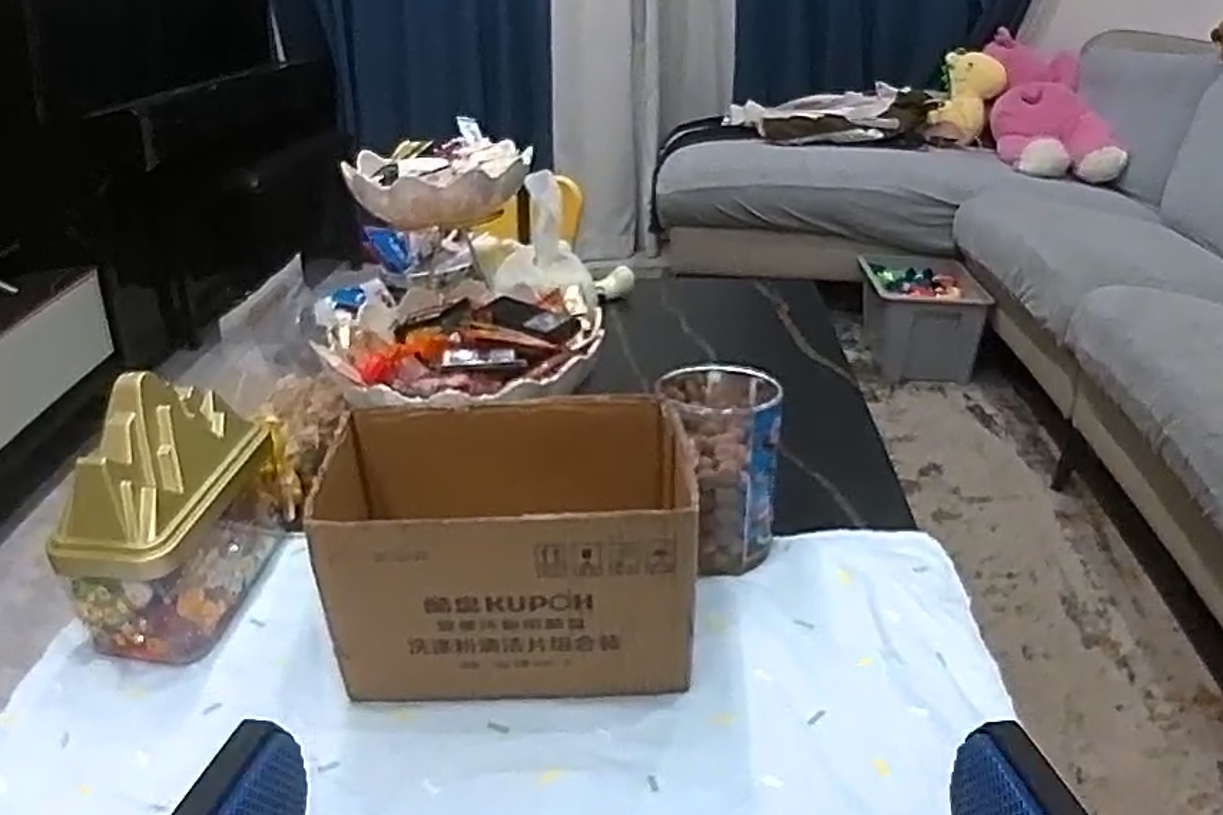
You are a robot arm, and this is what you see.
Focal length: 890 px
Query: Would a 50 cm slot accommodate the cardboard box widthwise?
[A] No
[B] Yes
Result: B
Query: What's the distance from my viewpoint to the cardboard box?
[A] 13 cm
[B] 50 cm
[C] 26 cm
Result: B
